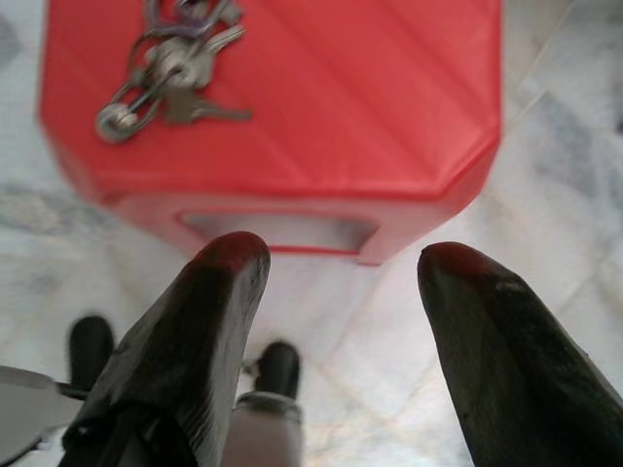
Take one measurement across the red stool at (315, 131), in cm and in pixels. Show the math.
Physical size ≈ 24.9 cm
Edge pixels: (47, 131), (499, 131)
Size in the image = 499 - 47 = 452 px
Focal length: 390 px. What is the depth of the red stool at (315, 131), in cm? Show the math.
Depth = focal length × physical size / size in the image = 390 × 24.9 / 452 = 21.5 cm
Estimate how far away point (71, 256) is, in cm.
62.0
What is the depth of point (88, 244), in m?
0.62
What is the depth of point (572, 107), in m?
0.69
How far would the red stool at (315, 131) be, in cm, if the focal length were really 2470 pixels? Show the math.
Depth = focal length × physical size / size in the image = 2470 × 24.9 / 452 = 136.1 cm
